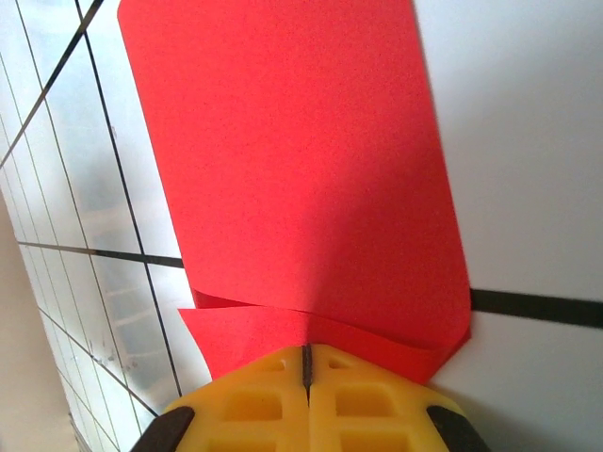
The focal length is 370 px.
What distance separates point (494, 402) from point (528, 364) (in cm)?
1.0

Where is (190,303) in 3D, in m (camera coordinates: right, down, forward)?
(-0.043, 0.028, 0.144)

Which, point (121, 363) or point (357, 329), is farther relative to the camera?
point (121, 363)

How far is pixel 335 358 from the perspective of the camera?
82mm

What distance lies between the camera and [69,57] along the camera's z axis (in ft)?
0.574

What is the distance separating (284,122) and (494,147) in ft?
0.148

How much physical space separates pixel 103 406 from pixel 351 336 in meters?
0.364

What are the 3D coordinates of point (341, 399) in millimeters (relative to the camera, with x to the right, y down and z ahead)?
(8, 32, 70)

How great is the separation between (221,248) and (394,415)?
70 mm

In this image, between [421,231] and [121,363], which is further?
[121,363]

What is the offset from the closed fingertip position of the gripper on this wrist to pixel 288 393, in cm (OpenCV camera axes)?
(-0.4, -0.4, -2.5)

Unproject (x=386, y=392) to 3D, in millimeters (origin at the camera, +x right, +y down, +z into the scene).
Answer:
(16, 30, 69)

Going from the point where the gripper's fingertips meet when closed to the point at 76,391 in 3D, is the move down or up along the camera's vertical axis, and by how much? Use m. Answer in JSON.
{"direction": "down", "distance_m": 0.172}

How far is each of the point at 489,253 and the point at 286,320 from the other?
57 mm

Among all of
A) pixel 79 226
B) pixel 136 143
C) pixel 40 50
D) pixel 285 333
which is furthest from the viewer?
pixel 79 226

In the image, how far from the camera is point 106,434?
1.251 ft

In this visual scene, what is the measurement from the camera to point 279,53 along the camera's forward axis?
7.9 centimetres

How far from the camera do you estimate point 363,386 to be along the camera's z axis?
0.231ft

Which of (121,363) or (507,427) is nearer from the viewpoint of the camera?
(507,427)

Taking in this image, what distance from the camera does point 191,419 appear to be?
0.199ft

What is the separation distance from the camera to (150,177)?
0.141 metres

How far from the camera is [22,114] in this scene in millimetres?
289

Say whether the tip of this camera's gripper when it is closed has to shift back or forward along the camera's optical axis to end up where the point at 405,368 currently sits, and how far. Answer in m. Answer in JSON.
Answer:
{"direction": "back", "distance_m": 0.018}

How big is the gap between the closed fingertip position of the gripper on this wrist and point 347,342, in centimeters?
1.4

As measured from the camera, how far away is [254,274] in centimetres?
10.5

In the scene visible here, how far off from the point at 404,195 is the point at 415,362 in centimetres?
3.3

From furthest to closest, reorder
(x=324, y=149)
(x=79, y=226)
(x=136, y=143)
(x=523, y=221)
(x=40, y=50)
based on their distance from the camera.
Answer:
1. (x=79, y=226)
2. (x=40, y=50)
3. (x=136, y=143)
4. (x=324, y=149)
5. (x=523, y=221)
